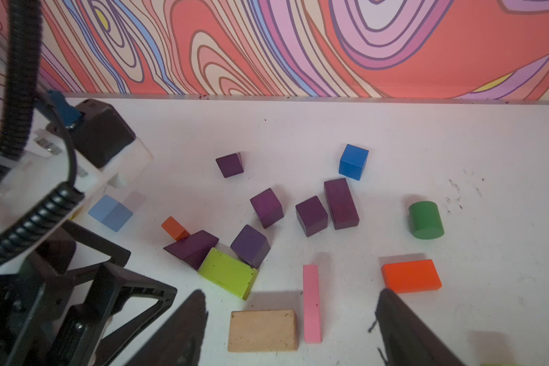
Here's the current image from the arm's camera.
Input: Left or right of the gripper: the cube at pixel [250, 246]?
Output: Should be left.
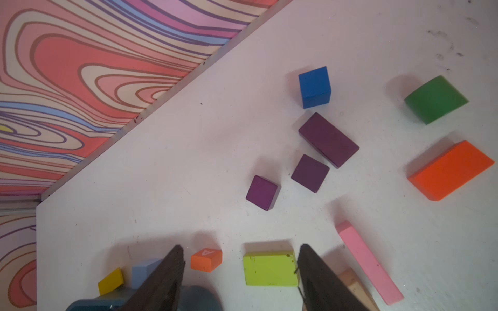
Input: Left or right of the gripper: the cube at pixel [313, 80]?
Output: Should be right.
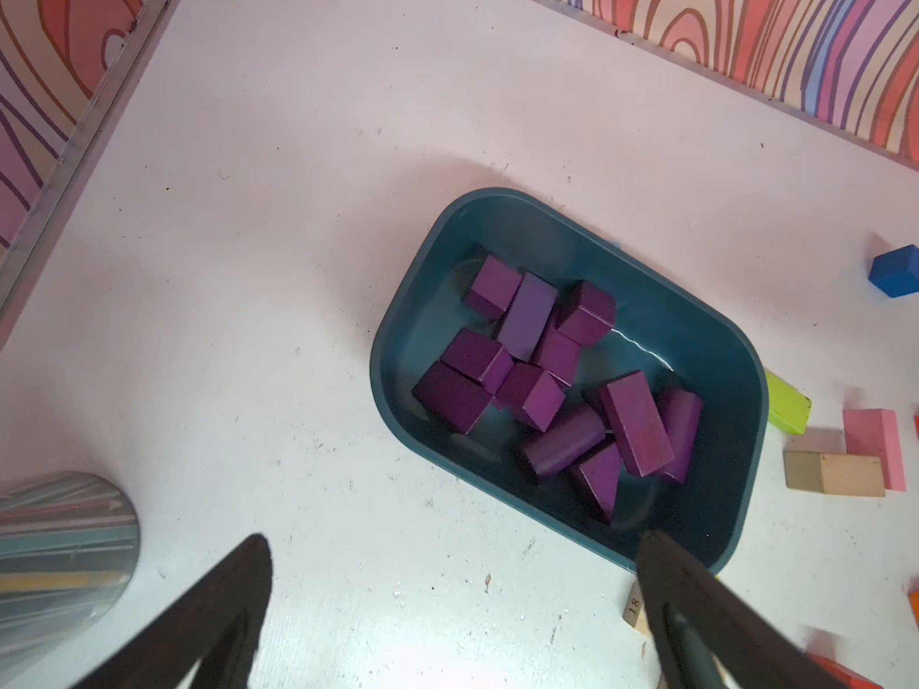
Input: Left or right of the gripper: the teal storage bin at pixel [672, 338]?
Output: Should be right.
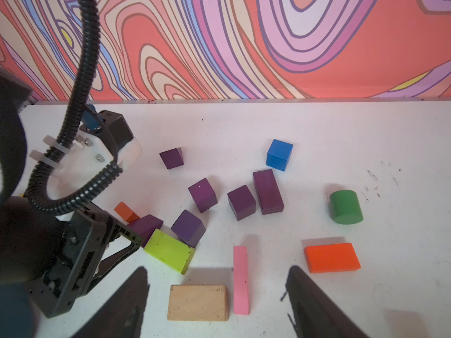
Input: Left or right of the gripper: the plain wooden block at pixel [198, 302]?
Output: Should be left.
